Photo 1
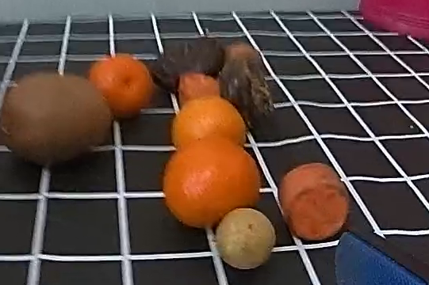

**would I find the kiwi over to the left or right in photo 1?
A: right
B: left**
B

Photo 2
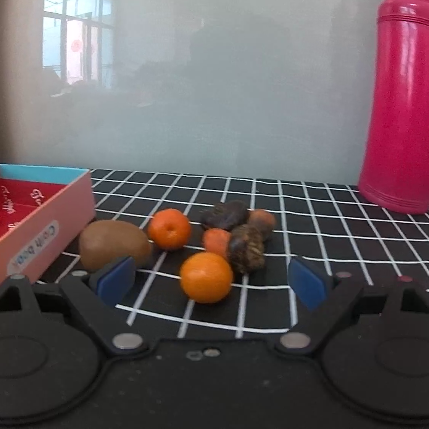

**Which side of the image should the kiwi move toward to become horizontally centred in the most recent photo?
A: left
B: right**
B

